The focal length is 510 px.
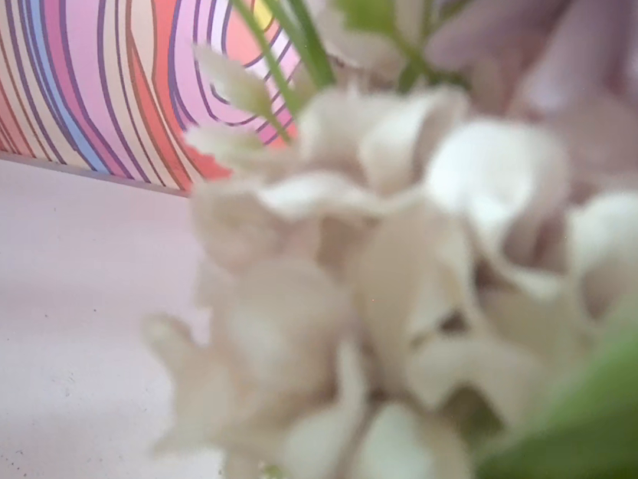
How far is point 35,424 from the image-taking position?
1.039 ft

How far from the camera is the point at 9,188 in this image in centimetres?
45.3

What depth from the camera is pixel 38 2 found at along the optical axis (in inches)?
18.00

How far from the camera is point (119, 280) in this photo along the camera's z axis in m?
0.440

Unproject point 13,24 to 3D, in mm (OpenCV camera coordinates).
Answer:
(-251, -164, 459)

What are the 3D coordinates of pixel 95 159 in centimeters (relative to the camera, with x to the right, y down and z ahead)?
(-22.7, -7.4, 55.5)

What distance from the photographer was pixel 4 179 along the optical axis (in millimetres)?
458

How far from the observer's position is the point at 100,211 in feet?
1.608

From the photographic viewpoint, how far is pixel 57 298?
39.4 centimetres

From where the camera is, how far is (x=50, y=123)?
516mm

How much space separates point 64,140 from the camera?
0.531 metres
